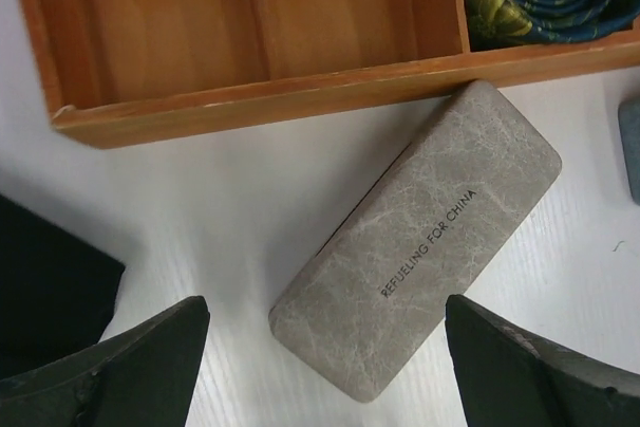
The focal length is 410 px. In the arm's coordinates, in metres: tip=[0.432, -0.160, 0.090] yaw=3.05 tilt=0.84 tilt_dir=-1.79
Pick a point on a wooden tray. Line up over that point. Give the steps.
Wooden tray: pixel (251, 98)
Spot straight below the gripper: (313, 288)
Offset right in the picture ≈ -0.025 m
Offset up in the picture ≈ 0.080 m
Picture right, in the arm's axes = (cos(yaw), sin(yaw)) = (cos(3.05), sin(3.05)) = (-0.996, 0.091)
Picture up, in the arm's axes = (-sin(yaw), cos(yaw)) = (-0.091, -0.996)
Move = offset right × picture right + offset up × picture up = -0.025 × (-0.996, 0.091) + 0.080 × (-0.091, -0.996) = (0.018, -0.082) m
New position = tip + move = (0.432, -0.160) + (0.018, -0.082) = (0.450, -0.242) m
Distance to move = √(0.018² + (-0.082)²) = 0.084 m
Lined up before the move (within 0.02 m)? 0.084 ≥ 0.02, so no
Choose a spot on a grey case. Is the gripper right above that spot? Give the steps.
Grey case: pixel (419, 236)
Spot straight below the gripper: (313, 288)
Offset right in the picture ≈ 0.051 m
Offset up in the picture ≈ 0.024 m
Picture right, in the arm's axes = (cos(yaw), sin(yaw)) = (cos(3.05), sin(3.05)) = (-0.996, 0.091)
Picture up, in the arm's axes = (-sin(yaw), cos(yaw)) = (-0.091, -0.996)
Move = offset right × picture right + offset up × picture up = 0.051 × (-0.996, 0.091) + 0.024 × (-0.091, -0.996) = (-0.053, -0.019) m
New position = tip + move = (0.432, -0.160) + (-0.053, -0.019) = (0.379, -0.179) m
Distance to move = √((-0.053)² + (-0.019)²) = 0.056 m
Lined up (within 0.02 m)? 0.056 ≥ 0.02, so no
